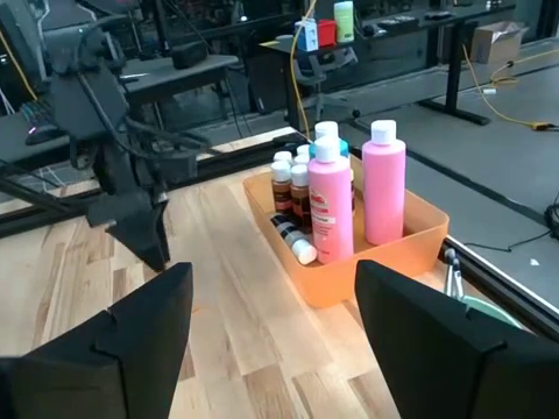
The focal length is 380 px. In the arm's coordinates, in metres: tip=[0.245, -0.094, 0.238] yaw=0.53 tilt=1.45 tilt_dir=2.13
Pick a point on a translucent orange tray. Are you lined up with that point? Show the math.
Translucent orange tray: at (324, 281)
Where the gripper would land, going straight down: below the picture
Gap right in the picture ≈ 0.037 m
Gap up in the picture ≈ 0.235 m
Picture right, in the arm's axes = (cos(yaw), sin(yaw)) = (cos(0.53), sin(0.53)) = (0.863, 0.506)
Picture up, in the arm's axes = (-sin(yaw), cos(yaw)) = (-0.506, 0.863)
Move = gap right × picture right + gap up × picture up = 0.037 × (0.863, 0.506) + 0.235 × (-0.506, 0.863) = (-0.087, 0.222) m
Target = tip + move = (0.245, -0.094) + (-0.087, 0.222) = (0.158, 0.128) m
Length of the move = √((-0.087)² + 0.222²) = 0.238 m
Lined up (within 0.02 m)? 0.238 ≥ 0.02, so no
